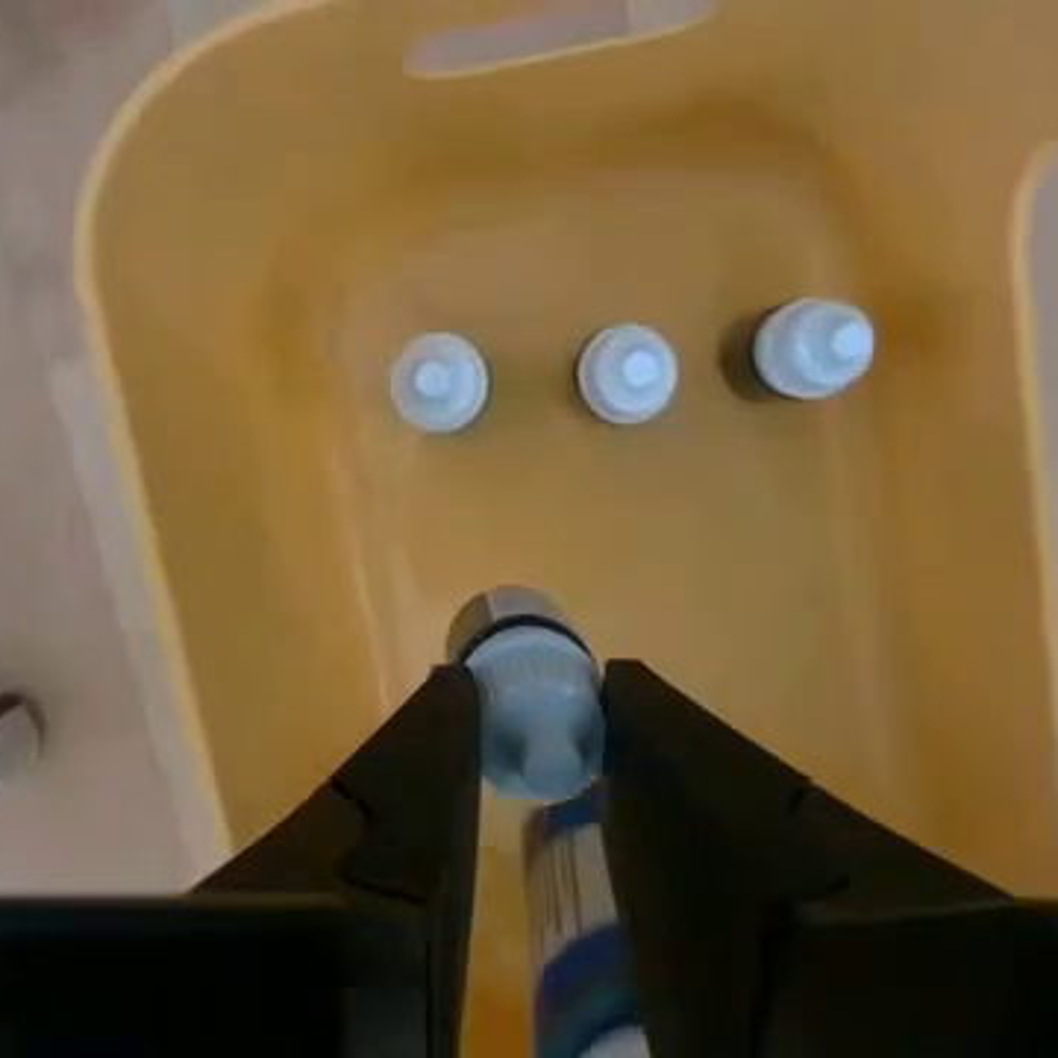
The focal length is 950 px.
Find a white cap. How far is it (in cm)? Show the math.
Location: (812, 351)
Edges: (753, 348), (871, 348)
Size in the image = 871 − 753 = 118 px
True size ≈ 2.0 cm
Depth = focal length × true size / size in the image = 950 × 2.0 / 118 = 16.1 cm
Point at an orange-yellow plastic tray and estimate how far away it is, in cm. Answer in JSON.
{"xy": [753, 160], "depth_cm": 19.5}
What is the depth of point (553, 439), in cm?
20.5
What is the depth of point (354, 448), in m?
0.205
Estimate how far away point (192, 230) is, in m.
0.151
